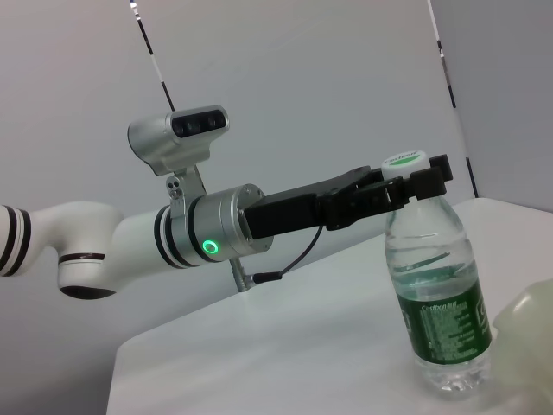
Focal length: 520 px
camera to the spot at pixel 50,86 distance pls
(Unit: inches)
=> 26.9
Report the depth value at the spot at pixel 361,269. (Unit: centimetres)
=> 71.8
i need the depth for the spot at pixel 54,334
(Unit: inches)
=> 28.8
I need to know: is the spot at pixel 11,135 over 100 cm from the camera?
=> No.
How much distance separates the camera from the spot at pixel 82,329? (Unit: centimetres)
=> 73.8
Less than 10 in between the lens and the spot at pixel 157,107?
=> No.
